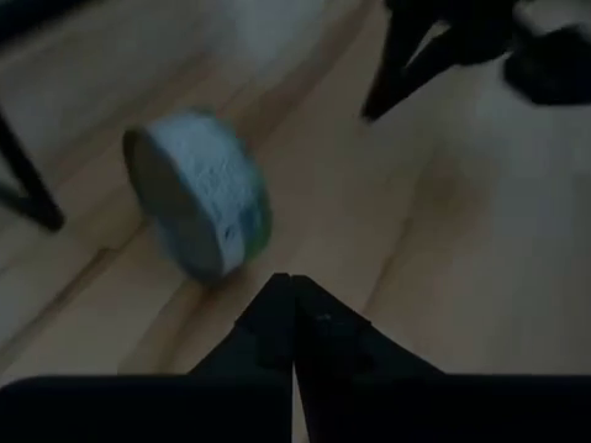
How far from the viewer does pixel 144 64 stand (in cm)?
34.4

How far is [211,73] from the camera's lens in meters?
0.345

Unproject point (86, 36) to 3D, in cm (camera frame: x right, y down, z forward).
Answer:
(-19.9, -17.7, 36.4)

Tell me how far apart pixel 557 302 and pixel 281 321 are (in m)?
0.225

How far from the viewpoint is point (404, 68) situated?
0.255 m

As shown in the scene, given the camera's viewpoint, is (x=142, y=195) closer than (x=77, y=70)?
Yes

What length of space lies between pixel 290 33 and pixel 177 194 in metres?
0.286

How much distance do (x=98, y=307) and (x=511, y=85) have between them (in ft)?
0.982

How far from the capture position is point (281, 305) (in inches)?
3.30

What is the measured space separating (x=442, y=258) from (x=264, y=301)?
0.190 meters

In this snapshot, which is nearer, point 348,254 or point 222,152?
point 222,152

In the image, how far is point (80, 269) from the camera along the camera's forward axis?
21.6 cm

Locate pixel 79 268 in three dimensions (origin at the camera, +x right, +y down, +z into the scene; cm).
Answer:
(-12.3, 2.7, 21.6)

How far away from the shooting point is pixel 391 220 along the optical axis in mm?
264

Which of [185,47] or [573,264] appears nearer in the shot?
[573,264]

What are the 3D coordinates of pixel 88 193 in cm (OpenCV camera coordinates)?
(-13.6, -1.9, 24.9)

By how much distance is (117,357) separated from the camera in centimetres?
19.0

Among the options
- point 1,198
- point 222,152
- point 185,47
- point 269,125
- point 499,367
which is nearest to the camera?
point 222,152

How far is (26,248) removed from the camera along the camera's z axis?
22.0 cm

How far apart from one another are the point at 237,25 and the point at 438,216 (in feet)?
0.918

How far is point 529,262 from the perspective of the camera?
25.6 cm

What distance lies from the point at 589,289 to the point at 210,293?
0.725 ft

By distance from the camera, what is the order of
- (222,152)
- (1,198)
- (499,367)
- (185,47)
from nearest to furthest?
(222,152), (499,367), (1,198), (185,47)
